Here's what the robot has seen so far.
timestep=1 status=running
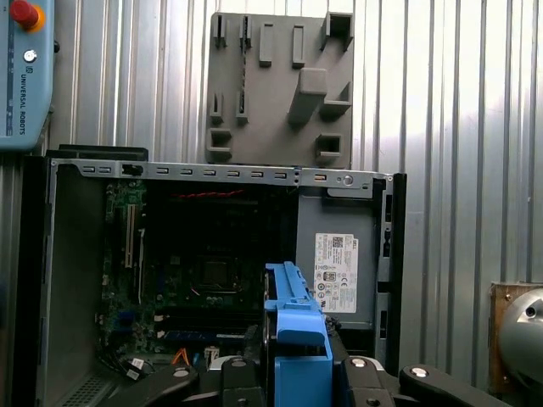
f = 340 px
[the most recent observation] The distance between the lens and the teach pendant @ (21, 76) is forty-four centimetres.
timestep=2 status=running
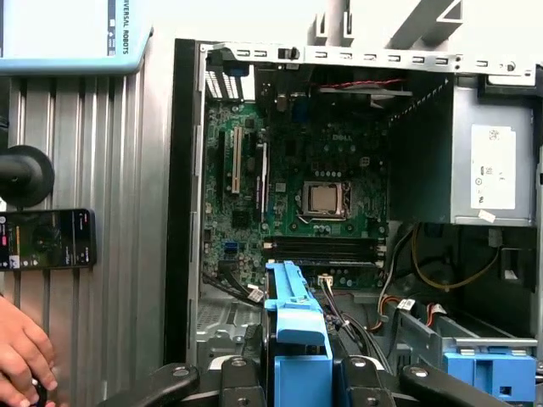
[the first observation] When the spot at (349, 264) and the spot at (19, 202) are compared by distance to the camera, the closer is the spot at (349, 264).
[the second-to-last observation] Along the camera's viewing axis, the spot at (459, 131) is fifty centimetres out.
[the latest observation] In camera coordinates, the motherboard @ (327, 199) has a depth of forty-four centimetres.
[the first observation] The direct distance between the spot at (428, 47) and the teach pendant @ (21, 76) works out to fifty-seven centimetres.
